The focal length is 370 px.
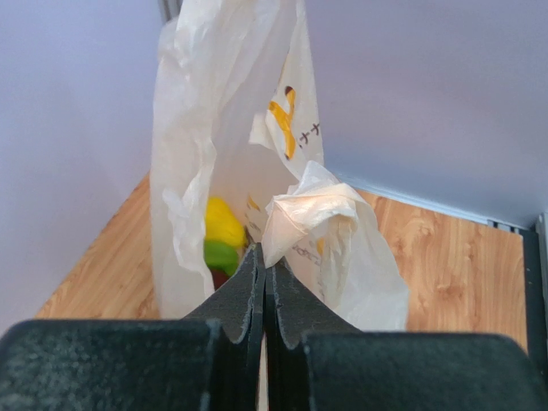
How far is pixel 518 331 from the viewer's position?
55.5cm

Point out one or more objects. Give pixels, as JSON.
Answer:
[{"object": "film", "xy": [308, 206]}]

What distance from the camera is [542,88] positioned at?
1.781ft

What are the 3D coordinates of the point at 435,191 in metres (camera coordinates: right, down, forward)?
(0.323, -0.028, 0.745)

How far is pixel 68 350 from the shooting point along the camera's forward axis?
0.104 ft

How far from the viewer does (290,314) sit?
0.271 ft

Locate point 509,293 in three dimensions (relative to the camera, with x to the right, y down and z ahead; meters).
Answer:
(0.376, 0.140, 0.593)

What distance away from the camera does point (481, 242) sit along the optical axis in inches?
25.60

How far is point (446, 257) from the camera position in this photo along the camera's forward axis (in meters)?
0.63

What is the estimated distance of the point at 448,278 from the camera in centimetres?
60.6

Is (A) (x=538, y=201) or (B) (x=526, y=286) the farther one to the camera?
(A) (x=538, y=201)

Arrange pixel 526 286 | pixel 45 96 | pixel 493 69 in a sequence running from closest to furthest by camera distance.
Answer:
1. pixel 45 96
2. pixel 493 69
3. pixel 526 286

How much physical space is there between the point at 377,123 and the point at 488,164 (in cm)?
20.9

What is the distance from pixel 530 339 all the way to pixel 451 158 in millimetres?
318

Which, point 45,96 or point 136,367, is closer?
point 136,367

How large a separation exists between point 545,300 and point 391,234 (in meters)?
0.26

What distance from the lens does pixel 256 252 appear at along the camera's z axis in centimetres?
13.7

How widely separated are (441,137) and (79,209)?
62.0 cm
